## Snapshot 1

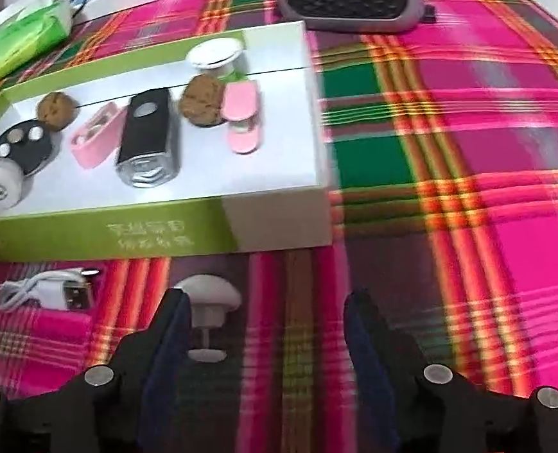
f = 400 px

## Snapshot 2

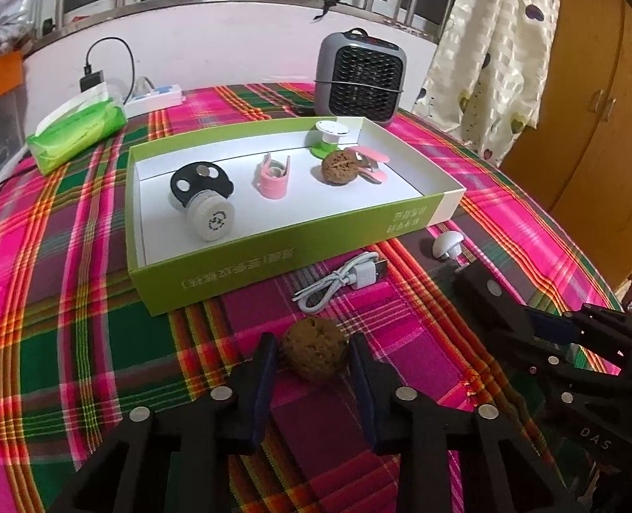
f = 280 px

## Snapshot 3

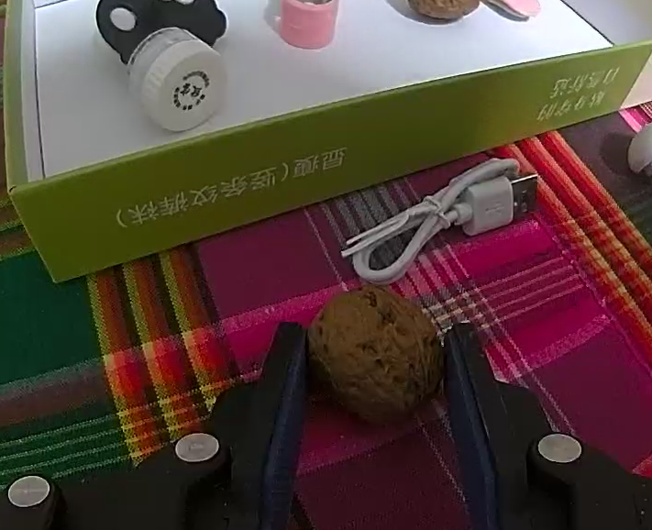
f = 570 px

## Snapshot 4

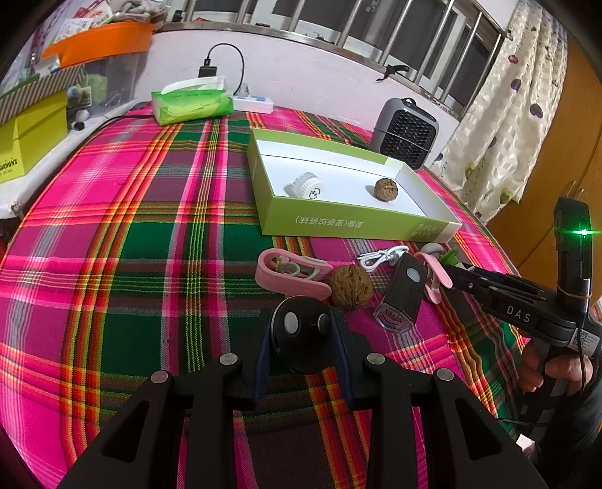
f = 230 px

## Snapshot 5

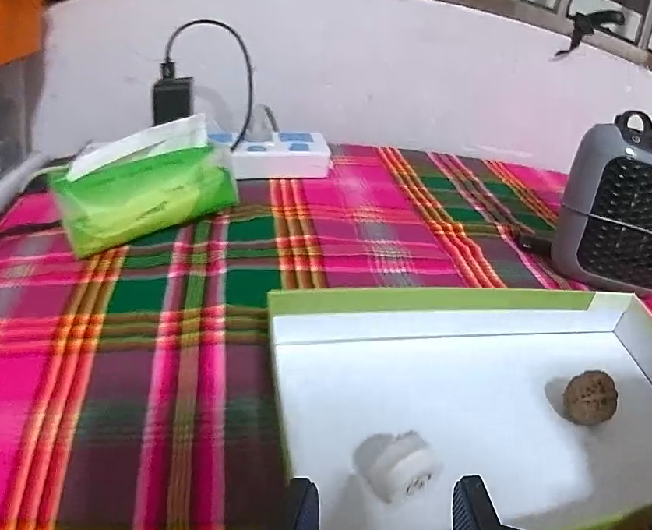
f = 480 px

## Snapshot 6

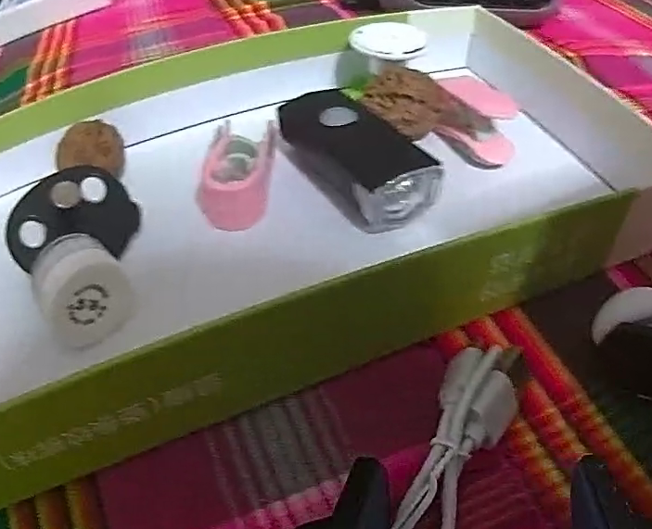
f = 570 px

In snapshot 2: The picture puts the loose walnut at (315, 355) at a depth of 10.5 cm.
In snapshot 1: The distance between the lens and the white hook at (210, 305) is 13.5 cm.
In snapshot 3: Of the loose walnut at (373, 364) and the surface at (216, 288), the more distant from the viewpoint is the surface at (216, 288).
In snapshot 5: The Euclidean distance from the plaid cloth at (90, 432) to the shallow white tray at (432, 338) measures 19.1 cm.
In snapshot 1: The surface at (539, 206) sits 15.6 cm from the camera.
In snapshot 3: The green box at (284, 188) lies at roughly 14.3 cm from the camera.
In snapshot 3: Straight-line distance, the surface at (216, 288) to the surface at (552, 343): 8.7 cm.
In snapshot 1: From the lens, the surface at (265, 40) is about 23.0 cm away.
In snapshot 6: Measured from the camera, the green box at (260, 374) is 13.3 cm away.
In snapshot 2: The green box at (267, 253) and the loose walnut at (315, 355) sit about 5.6 cm from each other.
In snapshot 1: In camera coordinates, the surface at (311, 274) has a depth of 15.6 cm.
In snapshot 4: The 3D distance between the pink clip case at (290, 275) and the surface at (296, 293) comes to 1.2 cm.
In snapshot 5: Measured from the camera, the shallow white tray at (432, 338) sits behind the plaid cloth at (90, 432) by 7.0 cm.
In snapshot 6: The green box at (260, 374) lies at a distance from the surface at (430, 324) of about 4.7 cm.
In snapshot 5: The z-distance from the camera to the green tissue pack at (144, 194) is 33.8 cm.
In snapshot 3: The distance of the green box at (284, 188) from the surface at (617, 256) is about 10.0 cm.
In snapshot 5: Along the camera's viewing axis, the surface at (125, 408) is 21.1 cm out.
